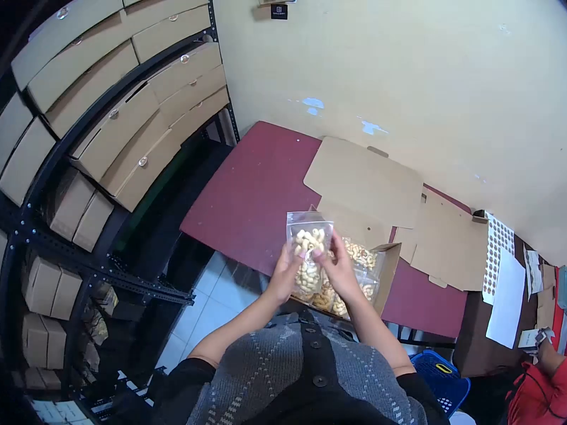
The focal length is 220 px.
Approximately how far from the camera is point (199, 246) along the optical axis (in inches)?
53.78

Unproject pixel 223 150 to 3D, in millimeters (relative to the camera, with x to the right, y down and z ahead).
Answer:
(-418, -425, 1412)

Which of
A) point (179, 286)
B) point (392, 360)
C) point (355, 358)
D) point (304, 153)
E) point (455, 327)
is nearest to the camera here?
point (355, 358)

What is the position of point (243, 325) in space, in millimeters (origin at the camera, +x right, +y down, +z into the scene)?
(-85, 226, 391)

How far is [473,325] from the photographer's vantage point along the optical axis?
0.53m

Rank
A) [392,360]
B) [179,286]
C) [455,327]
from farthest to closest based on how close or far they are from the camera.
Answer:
[179,286] > [455,327] > [392,360]

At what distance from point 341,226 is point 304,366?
0.59 meters

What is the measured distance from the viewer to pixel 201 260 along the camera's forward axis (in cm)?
137.3

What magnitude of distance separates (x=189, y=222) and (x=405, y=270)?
0.83 metres

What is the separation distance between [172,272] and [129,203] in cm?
86.3

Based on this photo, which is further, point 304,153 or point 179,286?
point 179,286

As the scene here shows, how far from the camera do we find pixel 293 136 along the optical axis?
989mm

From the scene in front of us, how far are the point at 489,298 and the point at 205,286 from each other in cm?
165.9

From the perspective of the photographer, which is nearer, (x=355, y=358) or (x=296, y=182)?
(x=355, y=358)

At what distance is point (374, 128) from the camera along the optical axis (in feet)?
2.57

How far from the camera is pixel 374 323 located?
359 mm

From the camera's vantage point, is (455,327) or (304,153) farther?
(304,153)

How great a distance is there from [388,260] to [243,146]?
0.78 metres

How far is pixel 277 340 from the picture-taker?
11.34 inches

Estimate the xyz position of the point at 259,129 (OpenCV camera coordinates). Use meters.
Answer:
(-0.121, -0.405, 1.009)

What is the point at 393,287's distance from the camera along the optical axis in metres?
0.66

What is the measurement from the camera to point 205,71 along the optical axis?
25.17 inches

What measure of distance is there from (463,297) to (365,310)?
0.65 metres
